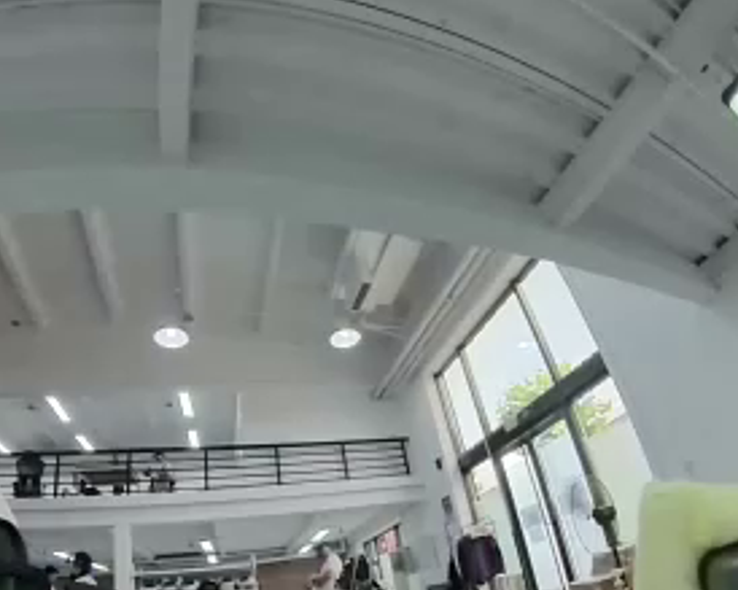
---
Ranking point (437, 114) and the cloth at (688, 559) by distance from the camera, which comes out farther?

point (437, 114)

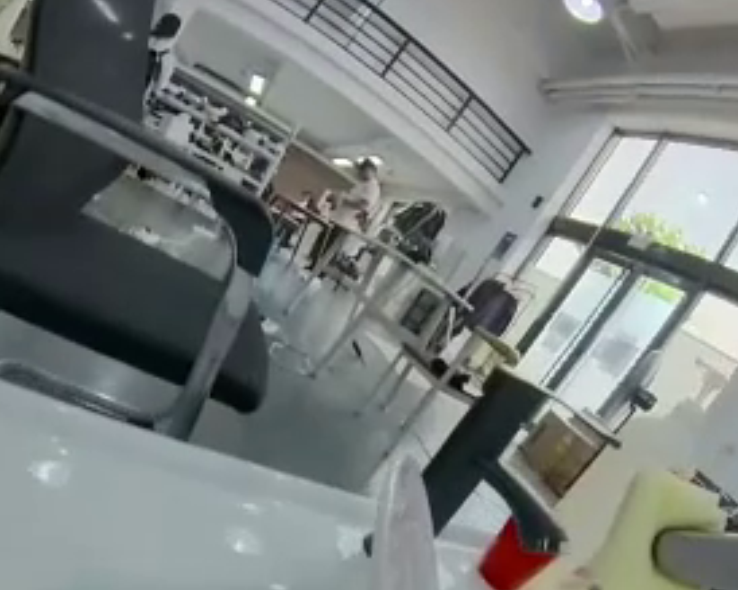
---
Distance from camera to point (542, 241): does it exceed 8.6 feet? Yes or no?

yes

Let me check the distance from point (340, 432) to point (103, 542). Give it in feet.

5

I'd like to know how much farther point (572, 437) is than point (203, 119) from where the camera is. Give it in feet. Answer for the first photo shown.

9

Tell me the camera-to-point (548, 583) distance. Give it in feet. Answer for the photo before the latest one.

14

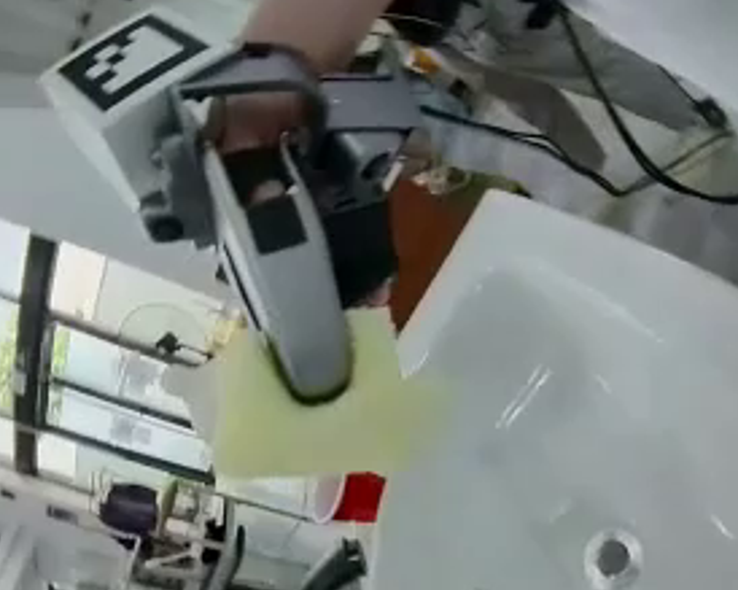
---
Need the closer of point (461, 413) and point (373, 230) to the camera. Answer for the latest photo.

point (373, 230)

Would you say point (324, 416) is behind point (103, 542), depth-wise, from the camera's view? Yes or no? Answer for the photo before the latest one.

yes

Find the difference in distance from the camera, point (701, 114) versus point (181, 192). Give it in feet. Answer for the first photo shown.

1

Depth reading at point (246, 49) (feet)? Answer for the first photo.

5

